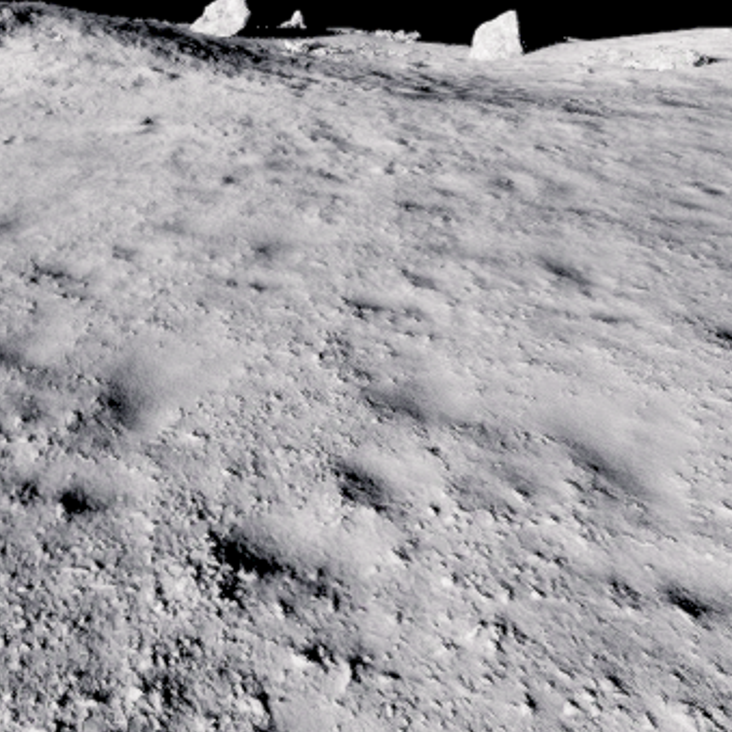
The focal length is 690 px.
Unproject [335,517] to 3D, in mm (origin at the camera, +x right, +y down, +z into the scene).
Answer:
(-215, 1054, 4908)

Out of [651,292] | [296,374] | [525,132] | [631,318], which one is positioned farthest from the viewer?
[525,132]

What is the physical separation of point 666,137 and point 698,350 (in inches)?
461

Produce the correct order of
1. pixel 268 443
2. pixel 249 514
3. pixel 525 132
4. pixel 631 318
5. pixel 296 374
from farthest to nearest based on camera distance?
pixel 525 132, pixel 631 318, pixel 296 374, pixel 268 443, pixel 249 514

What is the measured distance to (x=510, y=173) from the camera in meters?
13.6

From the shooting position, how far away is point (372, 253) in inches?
380

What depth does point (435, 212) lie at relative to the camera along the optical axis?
11374mm

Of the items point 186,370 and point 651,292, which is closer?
point 186,370

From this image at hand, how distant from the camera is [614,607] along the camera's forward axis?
4260 mm

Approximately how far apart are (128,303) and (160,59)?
22850mm

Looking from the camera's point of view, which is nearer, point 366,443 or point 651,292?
point 366,443

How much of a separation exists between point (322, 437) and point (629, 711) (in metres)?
2.97

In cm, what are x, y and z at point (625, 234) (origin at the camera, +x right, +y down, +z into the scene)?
(392, -202, 1046)

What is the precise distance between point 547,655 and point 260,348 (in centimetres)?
420

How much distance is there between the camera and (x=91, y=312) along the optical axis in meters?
7.77

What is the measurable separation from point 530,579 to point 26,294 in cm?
662

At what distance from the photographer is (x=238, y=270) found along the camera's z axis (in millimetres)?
8990

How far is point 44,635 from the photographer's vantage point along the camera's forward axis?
12.9ft

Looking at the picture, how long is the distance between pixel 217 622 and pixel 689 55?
29949 millimetres

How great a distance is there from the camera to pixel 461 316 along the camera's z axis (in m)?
7.92

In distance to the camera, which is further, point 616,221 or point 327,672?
point 616,221

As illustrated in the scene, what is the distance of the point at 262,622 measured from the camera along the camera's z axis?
409 cm

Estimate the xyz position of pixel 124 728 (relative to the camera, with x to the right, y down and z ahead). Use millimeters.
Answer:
(-1205, 1798, 3493)
